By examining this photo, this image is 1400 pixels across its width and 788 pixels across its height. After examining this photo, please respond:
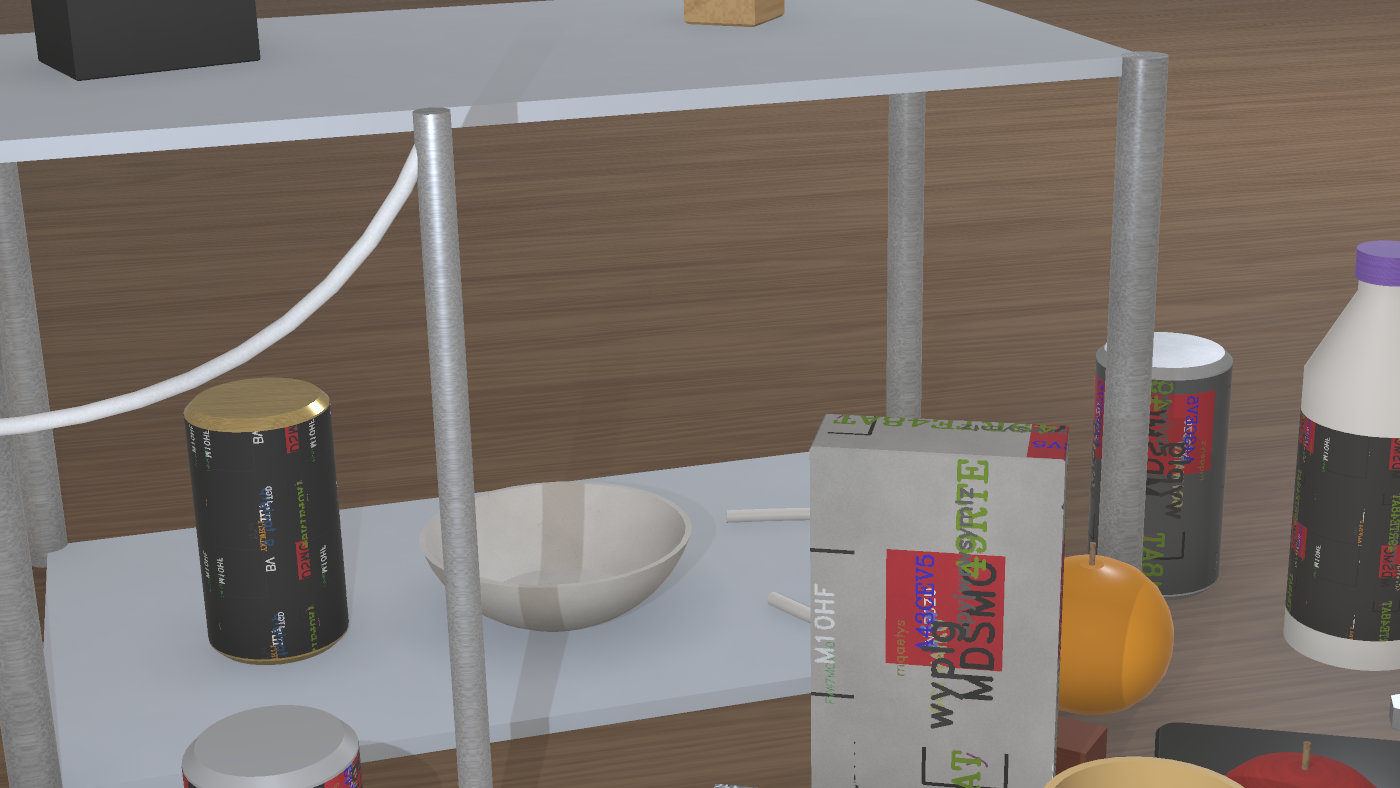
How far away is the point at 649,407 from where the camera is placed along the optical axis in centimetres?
130.5

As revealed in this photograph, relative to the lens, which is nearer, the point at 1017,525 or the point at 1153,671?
the point at 1017,525

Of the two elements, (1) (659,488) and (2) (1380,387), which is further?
(1) (659,488)

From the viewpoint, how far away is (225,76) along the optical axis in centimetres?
87.7

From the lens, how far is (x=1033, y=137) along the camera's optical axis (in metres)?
2.059

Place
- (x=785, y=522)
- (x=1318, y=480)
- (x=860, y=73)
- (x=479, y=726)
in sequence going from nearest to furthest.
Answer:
(x=479, y=726), (x=860, y=73), (x=1318, y=480), (x=785, y=522)

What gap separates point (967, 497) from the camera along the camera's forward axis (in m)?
0.755

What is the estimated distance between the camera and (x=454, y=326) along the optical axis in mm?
669

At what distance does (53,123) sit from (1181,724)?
527 millimetres

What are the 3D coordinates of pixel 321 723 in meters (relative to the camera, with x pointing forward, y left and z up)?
(0.628, 0.117, -0.102)

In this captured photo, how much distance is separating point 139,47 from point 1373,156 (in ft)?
4.539

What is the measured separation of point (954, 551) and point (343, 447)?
0.578 m

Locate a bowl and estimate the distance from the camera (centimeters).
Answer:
(568,551), 104.2 centimeters

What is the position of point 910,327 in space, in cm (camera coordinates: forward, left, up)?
(118.2, -12.2, 3.9)

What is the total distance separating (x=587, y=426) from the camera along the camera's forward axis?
1274 millimetres

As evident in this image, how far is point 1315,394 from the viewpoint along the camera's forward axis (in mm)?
918

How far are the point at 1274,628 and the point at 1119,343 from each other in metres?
0.177

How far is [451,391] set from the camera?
675 millimetres
